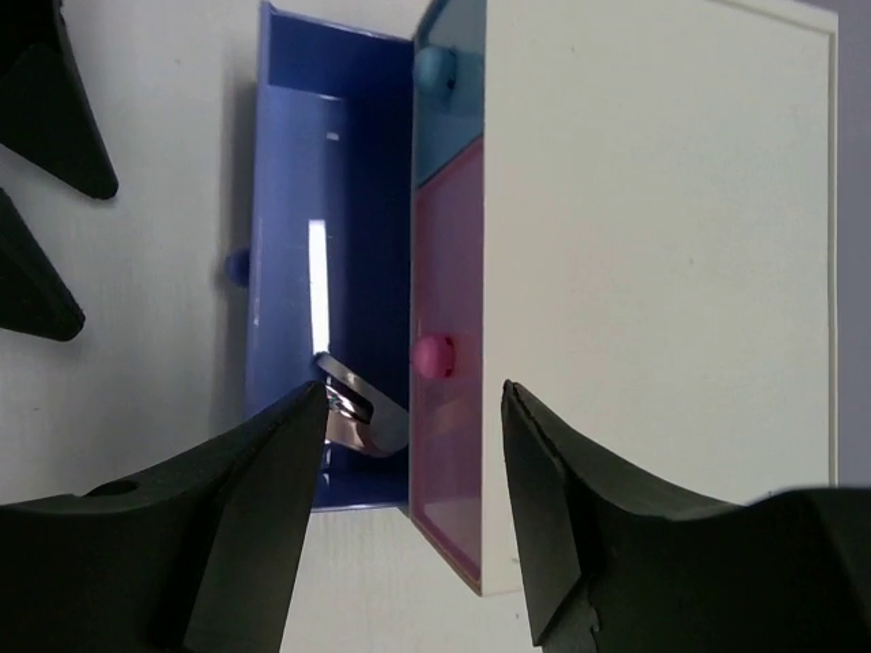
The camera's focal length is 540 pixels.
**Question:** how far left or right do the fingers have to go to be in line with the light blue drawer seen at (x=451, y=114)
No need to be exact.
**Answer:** right by 1 centimeter

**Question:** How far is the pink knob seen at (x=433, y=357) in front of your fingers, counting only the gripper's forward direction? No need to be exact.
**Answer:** approx. 4 centimeters

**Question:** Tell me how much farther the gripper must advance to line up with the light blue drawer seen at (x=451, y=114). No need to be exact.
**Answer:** approx. 11 centimeters

